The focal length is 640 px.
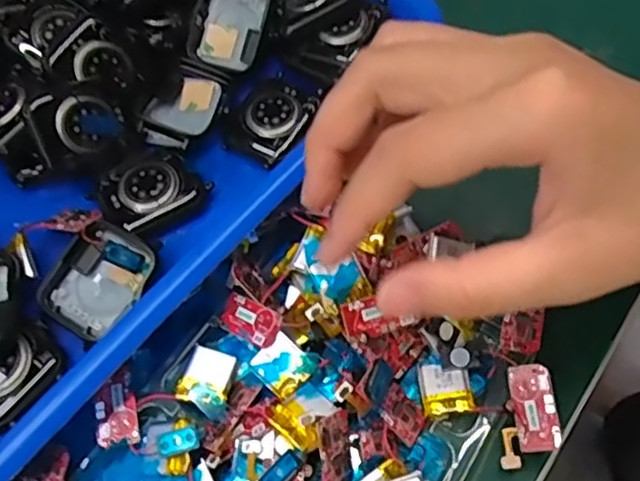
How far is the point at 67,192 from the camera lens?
27.0cm

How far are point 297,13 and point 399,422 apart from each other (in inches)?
7.35

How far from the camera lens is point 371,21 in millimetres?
296

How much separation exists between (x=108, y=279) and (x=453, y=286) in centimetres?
14.0

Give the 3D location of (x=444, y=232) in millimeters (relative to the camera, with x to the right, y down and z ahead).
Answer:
(47, -3, 240)

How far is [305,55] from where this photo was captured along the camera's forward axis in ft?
0.959

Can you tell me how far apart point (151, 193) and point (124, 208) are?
12 millimetres

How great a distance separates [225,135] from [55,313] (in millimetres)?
101

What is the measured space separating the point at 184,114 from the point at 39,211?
0.076m

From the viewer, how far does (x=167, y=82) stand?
0.296 meters

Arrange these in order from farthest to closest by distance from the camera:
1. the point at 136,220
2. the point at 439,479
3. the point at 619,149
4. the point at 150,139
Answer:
the point at 150,139
the point at 136,220
the point at 439,479
the point at 619,149

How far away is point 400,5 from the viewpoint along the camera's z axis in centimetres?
30.0

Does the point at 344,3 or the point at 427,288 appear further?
the point at 344,3

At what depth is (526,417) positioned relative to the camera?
0.742 feet

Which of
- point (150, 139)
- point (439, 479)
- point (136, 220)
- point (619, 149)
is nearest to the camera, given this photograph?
point (619, 149)

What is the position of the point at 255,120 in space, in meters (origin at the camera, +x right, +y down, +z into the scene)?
(-0.028, -0.052, 0.279)

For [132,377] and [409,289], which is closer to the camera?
[409,289]

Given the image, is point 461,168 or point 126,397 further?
point 126,397

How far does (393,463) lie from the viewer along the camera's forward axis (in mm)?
222

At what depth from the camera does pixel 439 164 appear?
17.3cm

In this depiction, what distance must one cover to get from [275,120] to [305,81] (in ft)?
0.094

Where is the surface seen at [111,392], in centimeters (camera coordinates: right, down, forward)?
(-7.7, 5.6, 23.6)

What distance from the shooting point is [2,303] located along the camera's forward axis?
237mm
